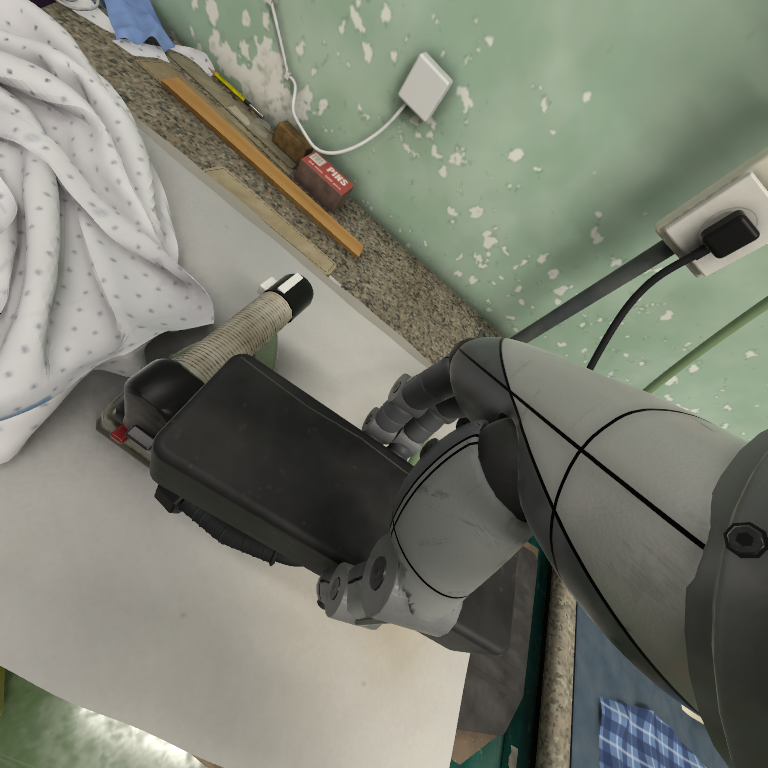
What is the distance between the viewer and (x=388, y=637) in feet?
1.241

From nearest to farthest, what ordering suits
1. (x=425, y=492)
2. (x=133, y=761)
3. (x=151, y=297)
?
(x=425, y=492), (x=151, y=297), (x=133, y=761)

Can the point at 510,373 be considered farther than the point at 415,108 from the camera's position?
No

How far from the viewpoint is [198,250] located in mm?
448

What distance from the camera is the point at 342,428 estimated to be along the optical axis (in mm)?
177

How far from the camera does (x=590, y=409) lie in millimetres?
70

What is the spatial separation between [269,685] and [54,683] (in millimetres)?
151

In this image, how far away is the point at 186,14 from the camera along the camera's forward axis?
23.15 inches

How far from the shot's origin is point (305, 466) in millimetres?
158

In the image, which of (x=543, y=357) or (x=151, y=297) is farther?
(x=151, y=297)

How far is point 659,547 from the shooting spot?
49 millimetres

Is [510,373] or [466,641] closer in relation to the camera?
[510,373]

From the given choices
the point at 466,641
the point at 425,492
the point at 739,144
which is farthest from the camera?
the point at 739,144

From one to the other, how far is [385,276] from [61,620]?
0.581 metres

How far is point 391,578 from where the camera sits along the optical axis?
98mm

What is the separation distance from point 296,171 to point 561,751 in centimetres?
88.3

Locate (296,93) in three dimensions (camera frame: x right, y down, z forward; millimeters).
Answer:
(-142, -472, 594)

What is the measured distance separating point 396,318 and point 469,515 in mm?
557

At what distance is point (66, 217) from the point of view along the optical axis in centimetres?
38.0

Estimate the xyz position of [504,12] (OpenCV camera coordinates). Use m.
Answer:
(0.150, -0.461, 0.454)

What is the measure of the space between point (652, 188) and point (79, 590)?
783 mm

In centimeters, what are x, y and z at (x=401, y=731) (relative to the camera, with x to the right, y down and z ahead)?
(1.7, 33.2, 34.9)

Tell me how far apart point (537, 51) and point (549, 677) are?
805mm
